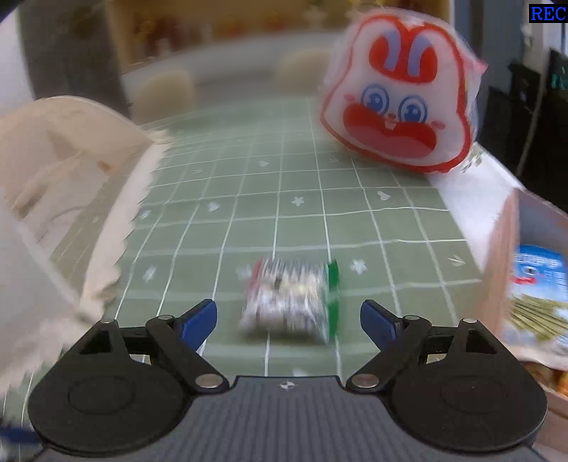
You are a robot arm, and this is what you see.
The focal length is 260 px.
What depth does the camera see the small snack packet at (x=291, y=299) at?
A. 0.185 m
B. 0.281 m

A.

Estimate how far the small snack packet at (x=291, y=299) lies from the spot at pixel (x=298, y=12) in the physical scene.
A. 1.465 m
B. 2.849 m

A.

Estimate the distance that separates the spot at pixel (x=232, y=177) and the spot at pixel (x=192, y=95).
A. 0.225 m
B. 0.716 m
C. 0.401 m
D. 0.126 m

B.

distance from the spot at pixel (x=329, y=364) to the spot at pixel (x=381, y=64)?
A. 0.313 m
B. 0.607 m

A.

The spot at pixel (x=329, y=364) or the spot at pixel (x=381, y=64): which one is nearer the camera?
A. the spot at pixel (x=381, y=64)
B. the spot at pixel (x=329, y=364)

B.

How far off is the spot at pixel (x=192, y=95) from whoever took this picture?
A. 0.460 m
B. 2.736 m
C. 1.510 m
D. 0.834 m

D.

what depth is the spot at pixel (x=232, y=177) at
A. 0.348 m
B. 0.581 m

A.

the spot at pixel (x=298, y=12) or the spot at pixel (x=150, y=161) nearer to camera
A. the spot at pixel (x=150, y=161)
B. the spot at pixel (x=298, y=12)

A.

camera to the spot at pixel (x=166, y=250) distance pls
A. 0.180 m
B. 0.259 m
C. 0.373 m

B.

